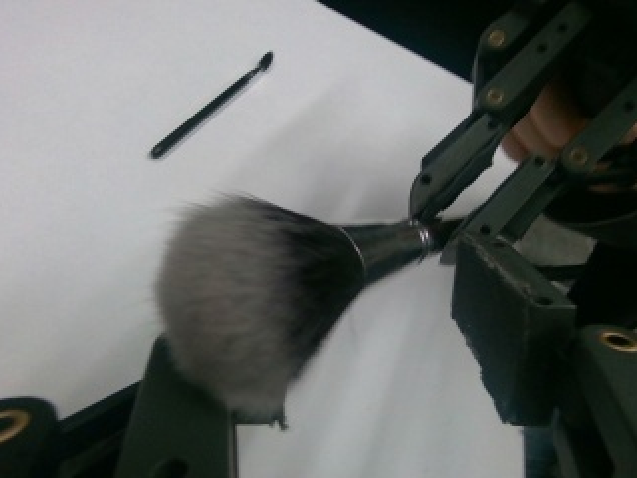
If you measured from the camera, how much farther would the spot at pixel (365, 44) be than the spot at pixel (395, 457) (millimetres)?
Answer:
The spot at pixel (365, 44) is 285mm farther back.
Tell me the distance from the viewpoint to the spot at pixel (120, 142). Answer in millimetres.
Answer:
Its depth is about 235mm.
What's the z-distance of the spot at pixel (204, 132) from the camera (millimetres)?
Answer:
Estimated at 265mm.
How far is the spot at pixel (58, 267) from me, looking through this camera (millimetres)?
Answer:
176mm, roughly.
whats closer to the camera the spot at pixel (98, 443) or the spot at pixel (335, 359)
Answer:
The closer one is the spot at pixel (98, 443).
